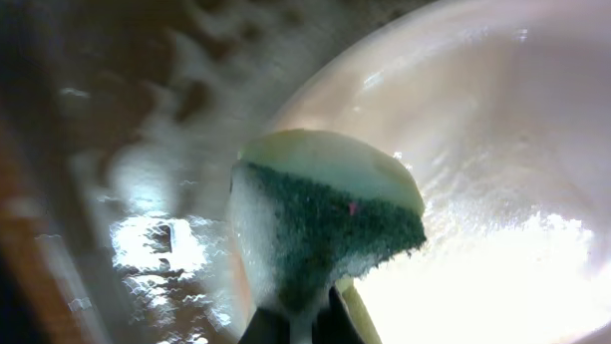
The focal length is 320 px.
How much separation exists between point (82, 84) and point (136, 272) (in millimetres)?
88

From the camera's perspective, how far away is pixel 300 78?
0.109 m

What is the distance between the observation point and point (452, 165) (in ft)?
0.377

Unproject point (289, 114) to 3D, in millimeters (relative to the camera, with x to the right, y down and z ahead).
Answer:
(-6, -20, 114)

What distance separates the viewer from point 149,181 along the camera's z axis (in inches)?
5.17

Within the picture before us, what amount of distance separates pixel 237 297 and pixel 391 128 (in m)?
0.106

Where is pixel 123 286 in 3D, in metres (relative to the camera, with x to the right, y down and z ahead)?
(-0.089, 0.056, 0.157)

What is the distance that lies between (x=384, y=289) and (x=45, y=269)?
165 mm

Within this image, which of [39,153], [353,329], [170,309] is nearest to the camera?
[353,329]

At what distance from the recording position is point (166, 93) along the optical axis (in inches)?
4.54

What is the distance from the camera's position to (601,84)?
0.329ft

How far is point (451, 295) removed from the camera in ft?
0.451

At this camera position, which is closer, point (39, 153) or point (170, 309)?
point (39, 153)

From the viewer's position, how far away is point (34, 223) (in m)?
0.148

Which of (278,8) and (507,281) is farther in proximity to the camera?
(507,281)

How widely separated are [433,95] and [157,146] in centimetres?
10.2

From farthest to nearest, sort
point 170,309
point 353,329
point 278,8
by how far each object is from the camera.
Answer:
point 170,309 → point 278,8 → point 353,329

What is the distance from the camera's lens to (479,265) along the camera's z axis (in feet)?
0.430

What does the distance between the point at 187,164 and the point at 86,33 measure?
0.055 meters

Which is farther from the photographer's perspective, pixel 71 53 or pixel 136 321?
pixel 136 321

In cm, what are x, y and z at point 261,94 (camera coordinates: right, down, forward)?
(-1.5, -2.7, 11.2)

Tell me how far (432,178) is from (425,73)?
0.037 m

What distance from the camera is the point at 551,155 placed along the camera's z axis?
0.111m
